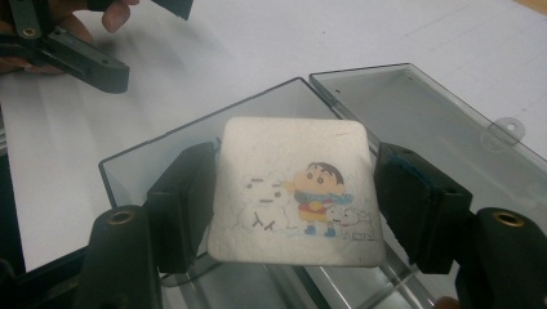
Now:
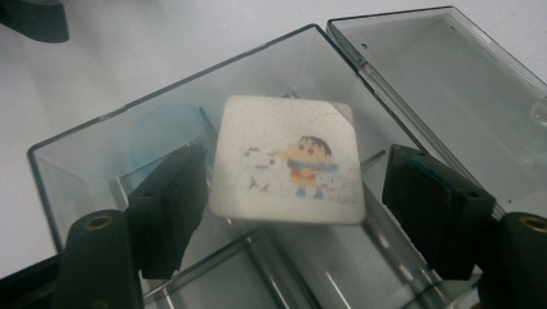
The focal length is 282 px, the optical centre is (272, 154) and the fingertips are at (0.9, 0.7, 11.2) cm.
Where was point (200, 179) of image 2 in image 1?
[212, 180]
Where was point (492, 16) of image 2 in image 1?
[441, 69]
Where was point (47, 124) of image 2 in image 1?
[98, 156]
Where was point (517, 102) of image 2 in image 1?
[469, 132]
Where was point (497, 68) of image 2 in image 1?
[449, 108]
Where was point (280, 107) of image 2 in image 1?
[285, 129]
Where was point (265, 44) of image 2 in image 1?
[263, 91]
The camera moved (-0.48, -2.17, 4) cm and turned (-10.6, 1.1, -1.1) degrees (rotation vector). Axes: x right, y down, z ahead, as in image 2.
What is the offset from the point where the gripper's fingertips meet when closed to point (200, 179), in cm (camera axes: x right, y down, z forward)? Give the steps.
Same point in image 1: (212, 180)
Lens distortion: small
Without the rotation = (212, 180) rotated by (10.6, -1.1, 1.1) degrees = (206, 126)
Shift in y = 126 - 179 = -53 px
Pixels from centre = 126 - 154 = -28 px
Depth = (focal length * move down - pixels from centre * move ahead) / shift = (282 * (-2.17) - (-28) * 4) / (-53) = (-611.94 - (-112)) / (-53) = -499.94 / (-53) = 9.4 cm
Right of the camera = (x - centre x) * depth / focal length = (200 - 272) * 9.4 / 282 = -2.4 cm
Down from the camera = (y - centre y) * depth / focal length = (179 - 154) * 9.4 / 282 = 0.8 cm
From the fingertips = (right, down, depth) - fingertips = (-2.4, 0.8, 9.4) - (0.9, 0.7, 11.2) = (-3.3, 0.1, -1.8) cm
Between the fingers? maybe
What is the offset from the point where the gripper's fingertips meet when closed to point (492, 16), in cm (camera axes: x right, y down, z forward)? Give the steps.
Same point in image 1: (441, 69)
Lens distortion: small
Without the rotation = (441, 69) rotated by (10.6, -1.1, 1.1) degrees = (448, 13)
Shift in x = 448 - 492 = -44 px
Pixels from centre = 448 - 272 = 176 px
Depth = (focal length * move right - pixels from centre * move ahead) / shift = (282 * (-0.48) - 176 * 4) / (-44) = (-135.36 - 704) / (-44) = -839.36 / (-44) = 19.1 cm
Right of the camera ≈ 15.0 cm
Down from the camera ≈ -9.5 cm
From the fingertips = (right, down, depth) - fingertips = (15.0, -9.5, 19.1) - (0.9, 0.7, 11.2) = (14.1, -10.2, 7.9) cm
Between the fingers? no
